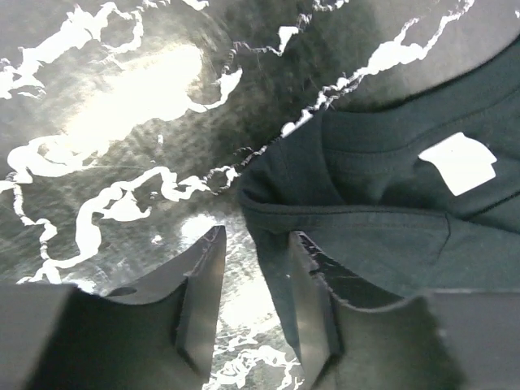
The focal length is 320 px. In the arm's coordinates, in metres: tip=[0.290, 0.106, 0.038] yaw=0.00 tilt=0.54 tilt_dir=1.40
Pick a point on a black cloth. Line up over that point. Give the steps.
Black cloth: pixel (347, 180)
Going straight down, the gripper lands at: (256, 233)
Error right in the image ≈ 0.049 m
Error up in the image ≈ 0.022 m
Image right, in the arm's axes = (cos(yaw), sin(yaw)) = (cos(0.00), sin(0.00)) = (1.000, 0.000)
Image up, in the arm's axes = (-sin(yaw), cos(yaw)) = (0.000, 1.000)
Move = error right × image right + error up × image up = 0.049 × (1.000, 0.000) + 0.022 × (0.000, 1.000) = (0.049, 0.022) m
New position = tip + move = (0.290, 0.106) + (0.049, 0.022) = (0.339, 0.128) m
Distance to move = √(0.049² + 0.022²) = 0.054 m
Lined up to begin with (within 0.02 m)? 0.054 ≥ 0.02, so no
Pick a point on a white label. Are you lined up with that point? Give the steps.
White label: pixel (463, 160)
Going straight down, the gripper lands at: (256, 233)
Error right in the image ≈ 0.114 m
Error up in the image ≈ 0.032 m
Image right, in the arm's axes = (cos(yaw), sin(yaw)) = (cos(0.00), sin(0.00)) = (1.000, 0.000)
Image up, in the arm's axes = (-sin(yaw), cos(yaw)) = (0.000, 1.000)
Move = error right × image right + error up × image up = 0.114 × (1.000, 0.000) + 0.032 × (0.000, 1.000) = (0.114, 0.032) m
New position = tip + move = (0.290, 0.106) + (0.114, 0.032) = (0.404, 0.138) m
Distance to move = √(0.114² + 0.032²) = 0.118 m
Lined up (within 0.02 m)? 0.118 ≥ 0.02, so no
